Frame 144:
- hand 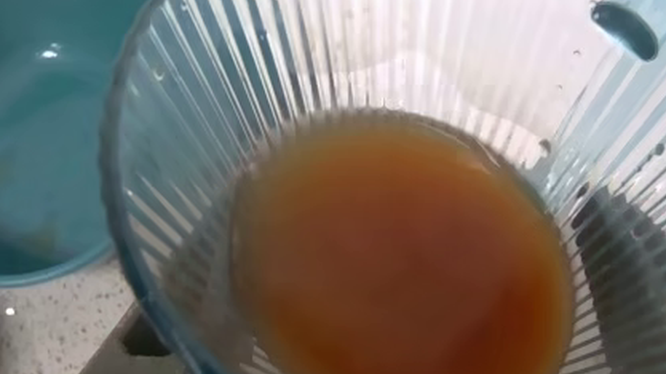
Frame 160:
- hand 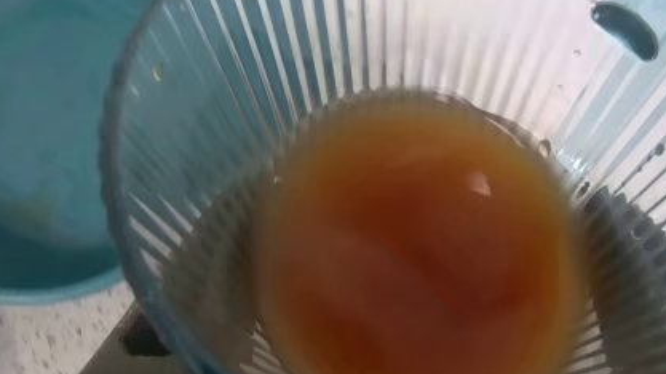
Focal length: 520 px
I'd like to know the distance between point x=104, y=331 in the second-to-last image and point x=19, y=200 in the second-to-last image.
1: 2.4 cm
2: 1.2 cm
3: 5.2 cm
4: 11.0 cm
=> 4
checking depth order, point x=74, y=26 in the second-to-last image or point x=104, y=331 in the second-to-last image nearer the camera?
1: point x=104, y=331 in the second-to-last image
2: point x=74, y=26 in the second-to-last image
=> 1
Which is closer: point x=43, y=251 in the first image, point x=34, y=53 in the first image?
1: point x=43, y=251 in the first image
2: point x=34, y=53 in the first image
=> 1
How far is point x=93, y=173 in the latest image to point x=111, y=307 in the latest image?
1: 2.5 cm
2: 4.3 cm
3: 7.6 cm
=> 3
